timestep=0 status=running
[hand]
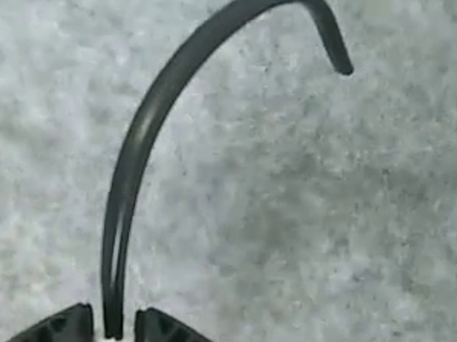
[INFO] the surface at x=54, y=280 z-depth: 0.19 meters
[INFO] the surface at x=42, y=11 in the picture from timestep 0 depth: 0.19 meters
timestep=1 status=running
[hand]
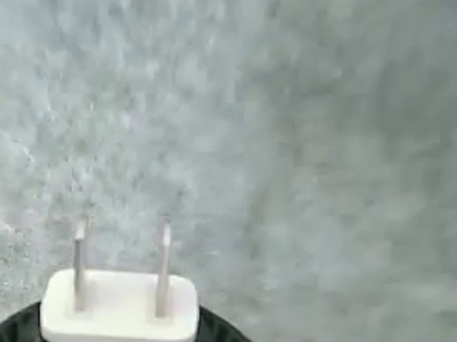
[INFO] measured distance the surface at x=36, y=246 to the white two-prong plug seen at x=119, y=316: 0.11 meters
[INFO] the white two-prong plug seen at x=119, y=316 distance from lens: 0.12 meters
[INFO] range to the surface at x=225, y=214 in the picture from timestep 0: 0.20 meters
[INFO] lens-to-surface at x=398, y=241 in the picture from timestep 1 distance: 0.23 meters
